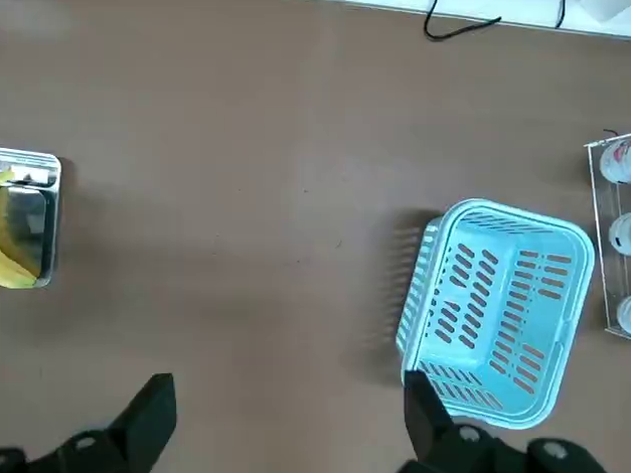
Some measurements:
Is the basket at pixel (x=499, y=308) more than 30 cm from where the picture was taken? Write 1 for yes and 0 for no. 1
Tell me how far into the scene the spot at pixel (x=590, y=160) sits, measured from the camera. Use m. 0.640 m
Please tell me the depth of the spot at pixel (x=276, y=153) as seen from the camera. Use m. 0.622 m
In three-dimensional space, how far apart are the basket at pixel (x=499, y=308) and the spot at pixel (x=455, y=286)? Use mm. 80 mm
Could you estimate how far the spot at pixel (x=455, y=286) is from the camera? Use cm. 63.6 cm
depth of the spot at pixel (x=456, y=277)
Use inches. 25.0 in
